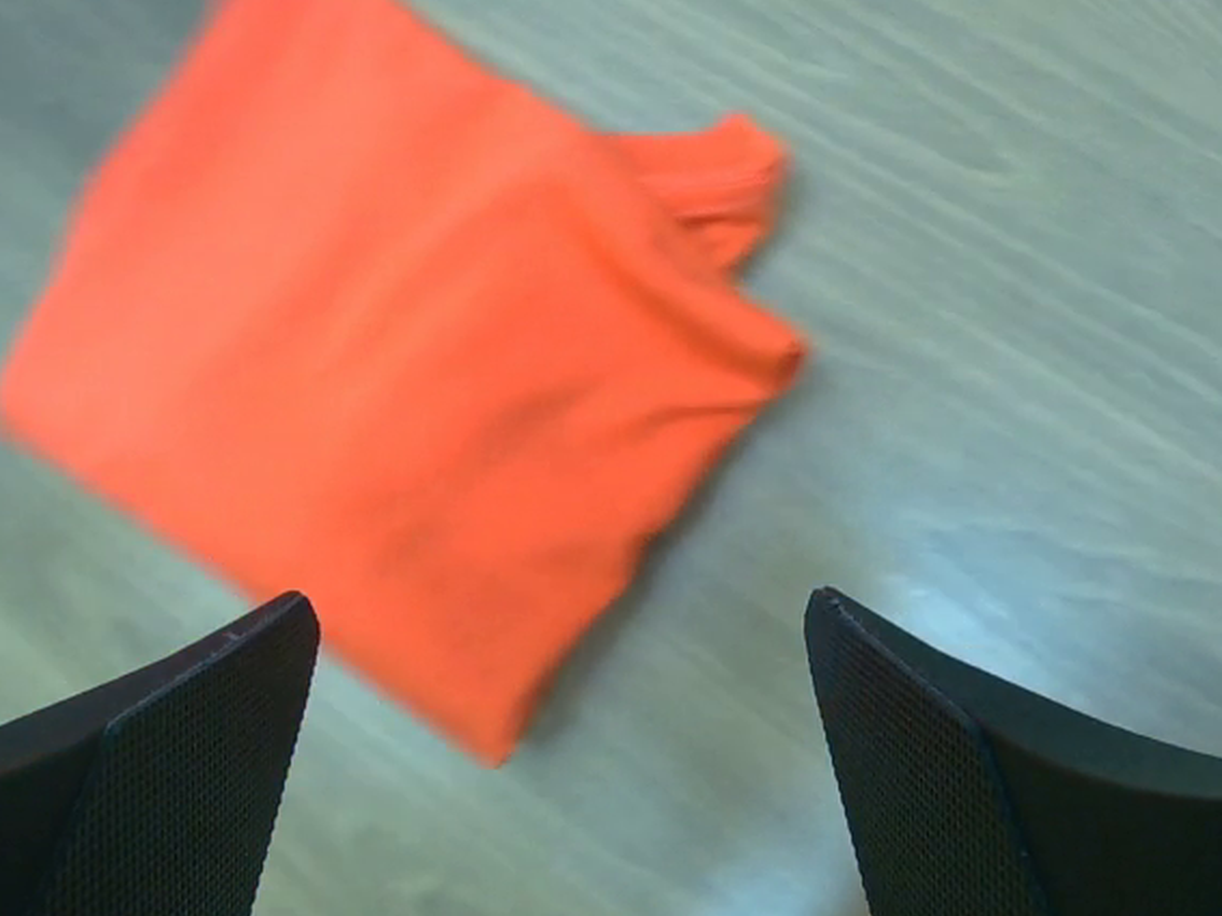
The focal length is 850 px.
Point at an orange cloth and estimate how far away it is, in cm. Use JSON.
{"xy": [404, 341], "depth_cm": 27.8}
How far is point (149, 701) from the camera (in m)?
0.097
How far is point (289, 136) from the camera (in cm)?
30.1
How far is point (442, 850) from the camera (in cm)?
29.0
